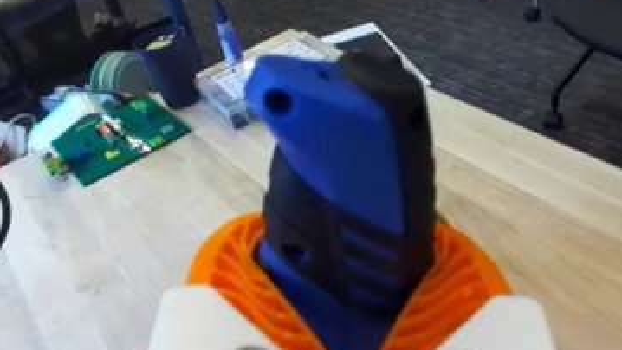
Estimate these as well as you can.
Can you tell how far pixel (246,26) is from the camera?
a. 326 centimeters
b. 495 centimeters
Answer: a
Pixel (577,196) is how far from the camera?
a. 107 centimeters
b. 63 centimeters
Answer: b
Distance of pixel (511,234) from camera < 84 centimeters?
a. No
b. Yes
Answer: b
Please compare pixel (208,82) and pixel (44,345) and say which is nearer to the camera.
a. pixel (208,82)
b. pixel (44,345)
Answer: b
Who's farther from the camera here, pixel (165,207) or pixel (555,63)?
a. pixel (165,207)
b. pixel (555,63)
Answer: b
